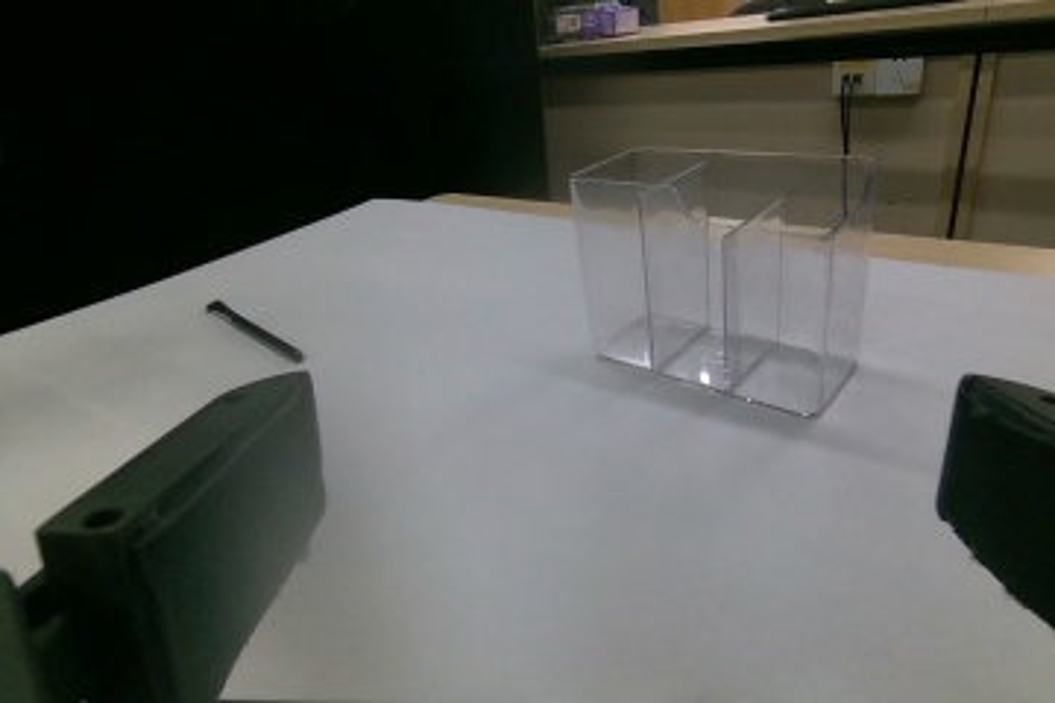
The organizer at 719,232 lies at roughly 26.6 cm from the camera.
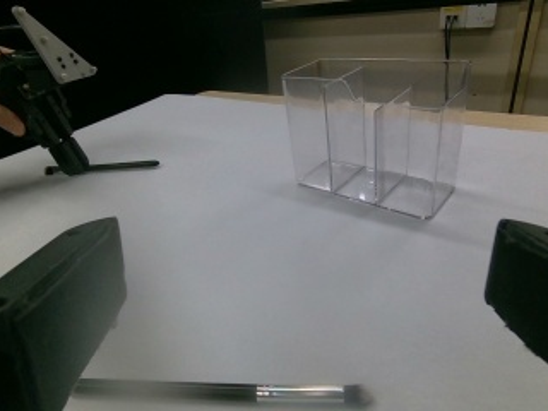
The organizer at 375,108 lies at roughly 25.6 cm from the camera.
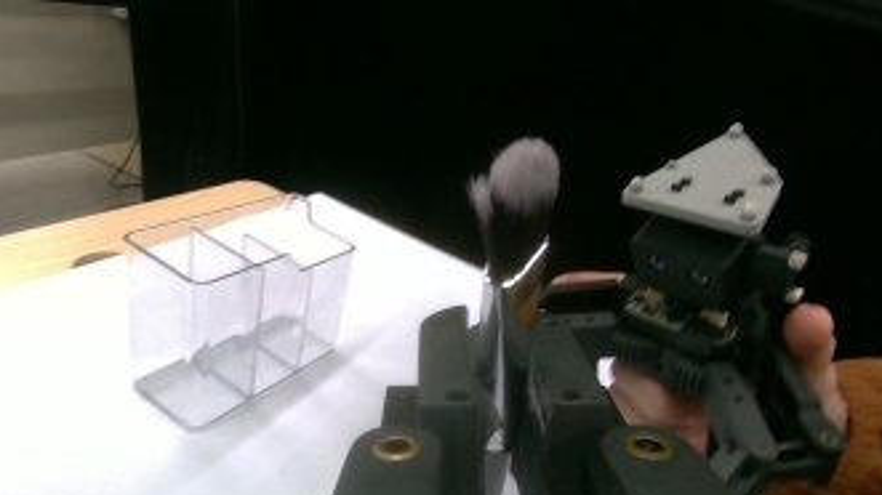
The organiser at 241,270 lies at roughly 29.7 cm from the camera.
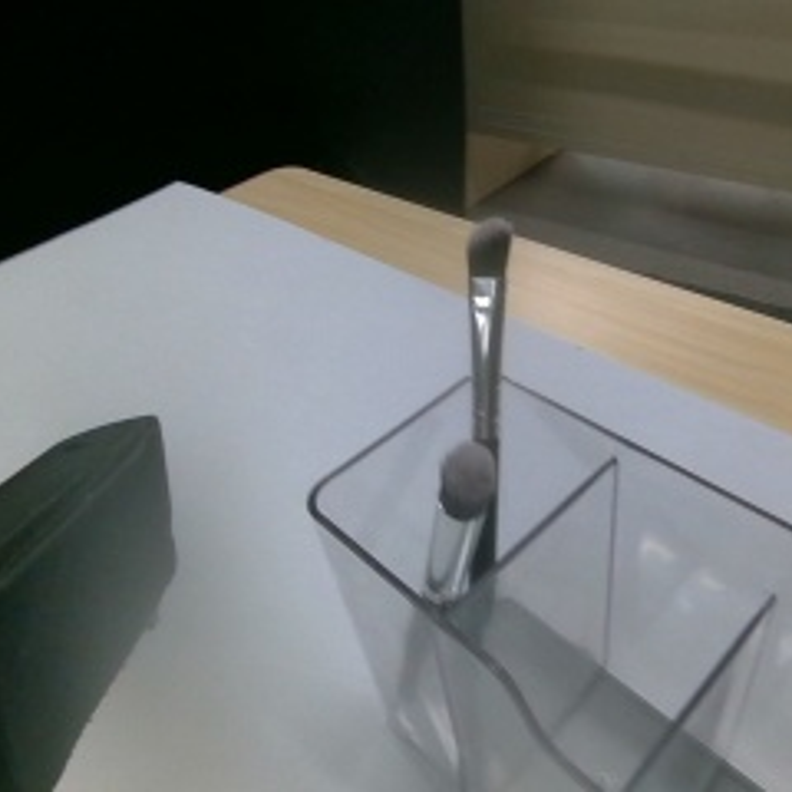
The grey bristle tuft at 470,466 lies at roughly 10.0 cm from the camera.
